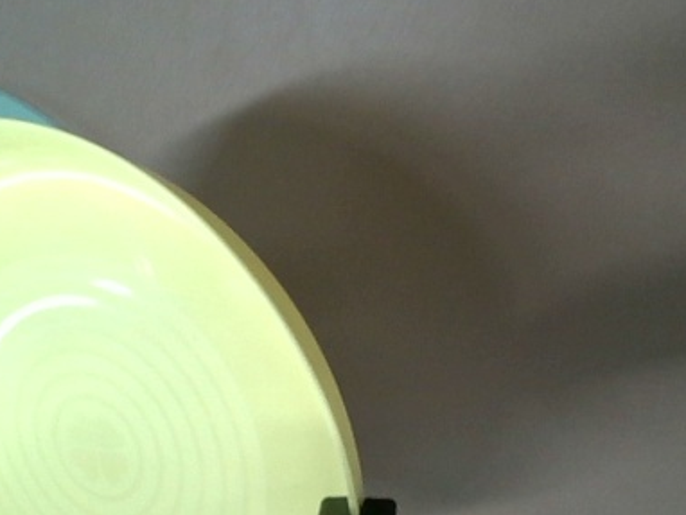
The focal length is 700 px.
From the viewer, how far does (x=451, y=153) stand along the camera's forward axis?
0.254 metres

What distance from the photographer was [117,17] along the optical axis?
27.9 centimetres

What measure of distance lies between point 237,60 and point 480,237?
0.371ft

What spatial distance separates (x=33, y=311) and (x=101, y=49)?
134 mm

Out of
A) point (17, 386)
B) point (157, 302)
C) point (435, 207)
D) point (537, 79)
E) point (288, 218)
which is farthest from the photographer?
point (288, 218)

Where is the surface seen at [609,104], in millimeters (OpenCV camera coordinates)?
(91, -52, 231)

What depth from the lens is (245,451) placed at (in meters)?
0.177

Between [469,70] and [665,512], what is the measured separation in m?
0.197

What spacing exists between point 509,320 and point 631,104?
0.092 m

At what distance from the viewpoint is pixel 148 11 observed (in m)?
0.274

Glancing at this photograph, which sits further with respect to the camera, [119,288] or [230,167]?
[230,167]

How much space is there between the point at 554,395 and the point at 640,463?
46 mm

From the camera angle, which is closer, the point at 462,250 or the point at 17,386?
the point at 17,386

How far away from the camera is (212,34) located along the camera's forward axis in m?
0.269

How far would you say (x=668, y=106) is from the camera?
0.225 m

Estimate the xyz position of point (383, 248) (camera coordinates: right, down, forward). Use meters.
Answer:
(0.016, -0.003, 0.275)

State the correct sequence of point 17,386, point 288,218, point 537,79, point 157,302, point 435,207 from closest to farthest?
point 157,302, point 17,386, point 537,79, point 435,207, point 288,218

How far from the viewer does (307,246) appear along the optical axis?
0.286 metres

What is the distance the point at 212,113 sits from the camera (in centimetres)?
27.9

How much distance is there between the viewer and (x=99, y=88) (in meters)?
0.291

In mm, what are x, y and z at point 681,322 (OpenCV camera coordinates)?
(126, 24, 247)

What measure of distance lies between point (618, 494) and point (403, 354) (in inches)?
4.29
